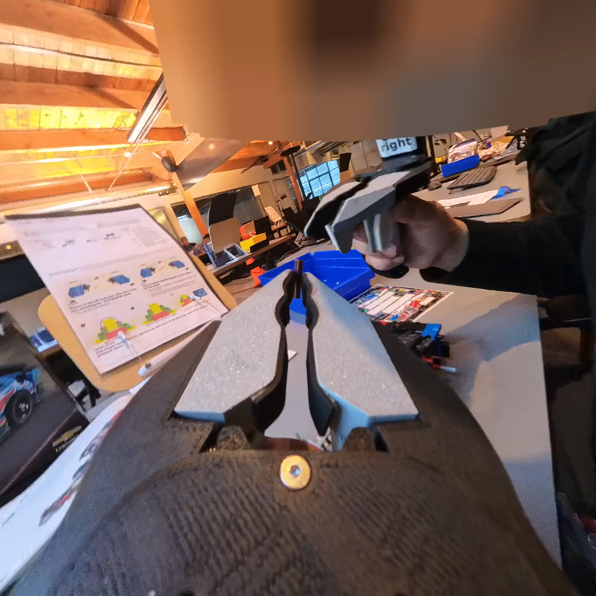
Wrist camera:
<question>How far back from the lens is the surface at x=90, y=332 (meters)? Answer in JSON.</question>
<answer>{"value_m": 0.473}</answer>
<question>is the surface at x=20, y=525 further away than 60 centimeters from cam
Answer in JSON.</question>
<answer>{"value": false}</answer>
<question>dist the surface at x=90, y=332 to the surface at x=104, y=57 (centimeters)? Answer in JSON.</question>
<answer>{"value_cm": 459.1}</answer>
